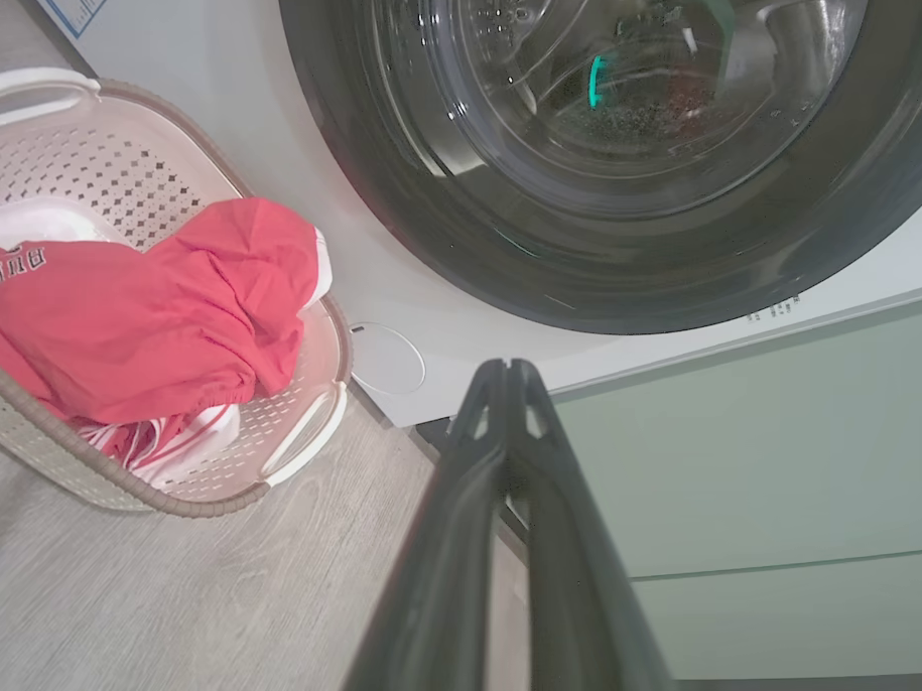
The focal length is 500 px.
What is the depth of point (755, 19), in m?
0.351
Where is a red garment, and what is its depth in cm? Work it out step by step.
Pixel: (139, 336)
Opposite edges: (121, 245), (156, 418)
Size in pixels = sqrt((156 - 121)**2 + (418 - 245)**2) = 177 px
True size ~ 14.0 cm
Distance from the camera = focal length * true size / size in pixels = 500 * 14.0 / 177 = 39.5 cm
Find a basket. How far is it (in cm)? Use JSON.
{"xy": [99, 148], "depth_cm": 39.8}
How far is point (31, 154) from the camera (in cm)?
35.5
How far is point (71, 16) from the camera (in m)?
0.436
